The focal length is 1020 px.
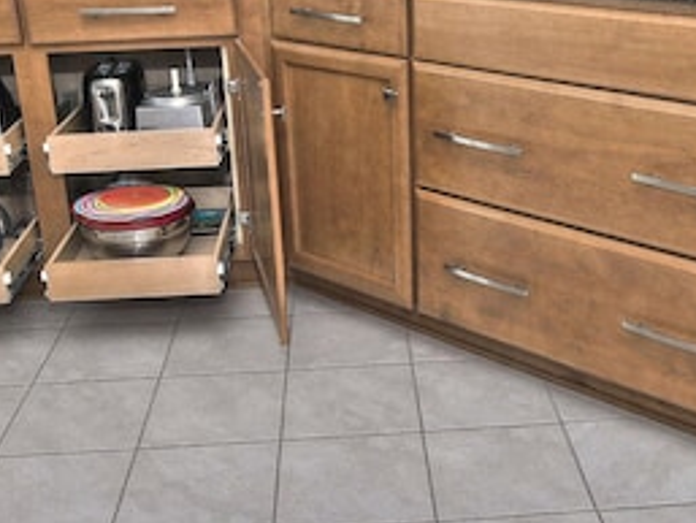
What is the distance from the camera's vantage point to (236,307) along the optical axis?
103 inches

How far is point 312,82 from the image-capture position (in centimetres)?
236

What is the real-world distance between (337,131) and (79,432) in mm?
858

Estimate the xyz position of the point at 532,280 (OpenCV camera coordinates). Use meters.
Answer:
(0.38, 0.04, 2.06)

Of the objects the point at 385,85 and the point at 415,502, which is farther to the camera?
the point at 385,85

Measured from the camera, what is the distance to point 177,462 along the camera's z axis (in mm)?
1984

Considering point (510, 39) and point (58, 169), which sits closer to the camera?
point (510, 39)

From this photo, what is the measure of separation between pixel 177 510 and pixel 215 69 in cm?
139

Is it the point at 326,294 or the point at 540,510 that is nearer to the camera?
the point at 540,510

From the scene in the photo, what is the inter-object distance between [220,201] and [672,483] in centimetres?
151

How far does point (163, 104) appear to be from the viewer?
2582 millimetres

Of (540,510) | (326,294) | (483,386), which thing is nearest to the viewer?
(540,510)

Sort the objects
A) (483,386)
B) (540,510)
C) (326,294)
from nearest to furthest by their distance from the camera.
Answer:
(540,510), (483,386), (326,294)

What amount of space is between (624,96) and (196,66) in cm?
141

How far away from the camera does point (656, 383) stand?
1.90 m

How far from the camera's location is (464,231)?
85.1 inches

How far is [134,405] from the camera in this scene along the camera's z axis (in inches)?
86.5

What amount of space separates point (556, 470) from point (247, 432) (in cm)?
62

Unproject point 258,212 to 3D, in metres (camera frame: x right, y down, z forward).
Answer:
(-0.20, -0.11, 2.34)

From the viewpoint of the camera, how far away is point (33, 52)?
2.47m

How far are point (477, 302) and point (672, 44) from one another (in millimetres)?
735

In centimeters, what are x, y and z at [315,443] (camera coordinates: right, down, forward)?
(-6, 36, 201)

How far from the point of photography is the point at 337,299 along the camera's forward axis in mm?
2612
